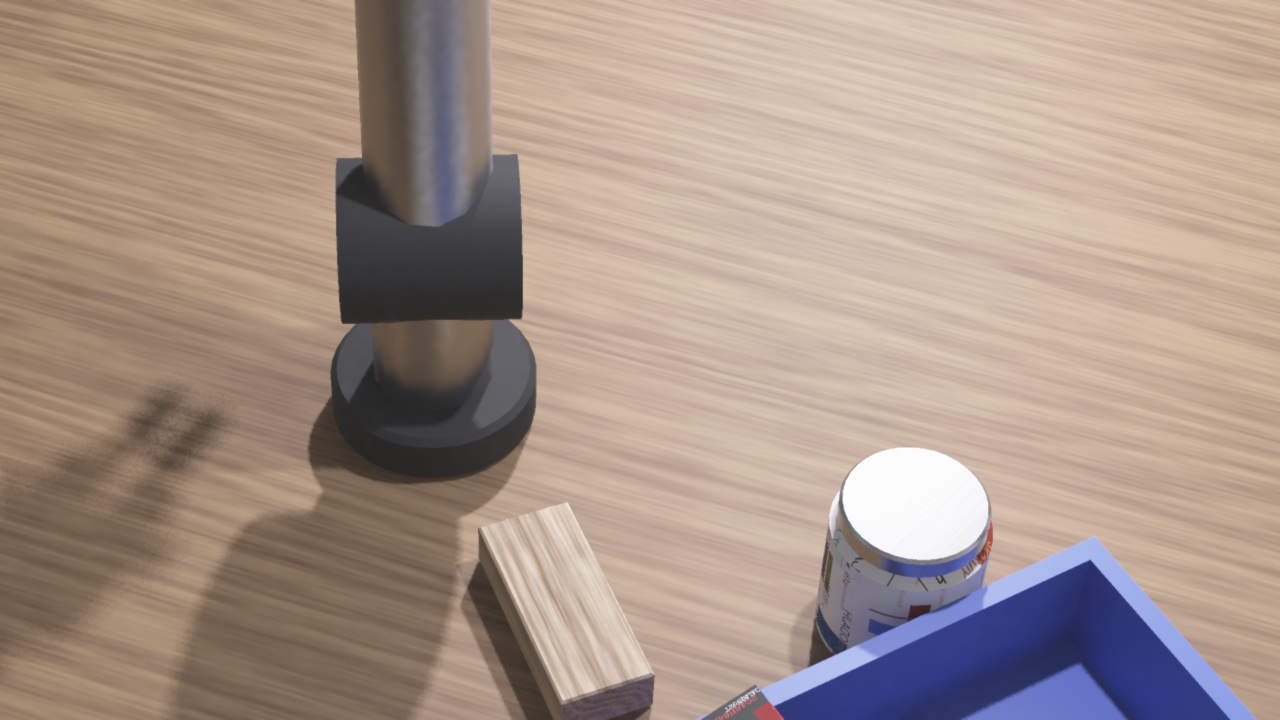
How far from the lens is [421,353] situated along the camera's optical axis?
142.0 cm

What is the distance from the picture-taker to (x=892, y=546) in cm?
130.3

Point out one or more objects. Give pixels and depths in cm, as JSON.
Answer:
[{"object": "jar", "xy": [900, 544], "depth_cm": 130.4}]

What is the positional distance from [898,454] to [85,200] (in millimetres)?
593

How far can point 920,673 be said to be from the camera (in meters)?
1.332

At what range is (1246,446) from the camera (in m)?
1.508

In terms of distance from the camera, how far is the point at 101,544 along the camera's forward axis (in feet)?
4.661

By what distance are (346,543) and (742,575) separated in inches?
9.06

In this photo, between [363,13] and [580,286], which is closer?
[363,13]

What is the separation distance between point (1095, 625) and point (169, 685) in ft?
1.682

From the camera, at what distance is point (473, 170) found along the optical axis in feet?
4.431

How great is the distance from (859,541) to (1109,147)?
1.640 ft

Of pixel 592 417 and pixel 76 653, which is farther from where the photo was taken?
pixel 592 417

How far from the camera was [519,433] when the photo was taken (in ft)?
4.841

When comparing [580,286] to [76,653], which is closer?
[76,653]

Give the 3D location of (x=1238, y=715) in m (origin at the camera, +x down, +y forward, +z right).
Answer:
(0.184, 1.278, 0.311)

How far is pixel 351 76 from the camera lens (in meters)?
1.712

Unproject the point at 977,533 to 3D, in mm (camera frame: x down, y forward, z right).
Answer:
(92, 1312, 180)
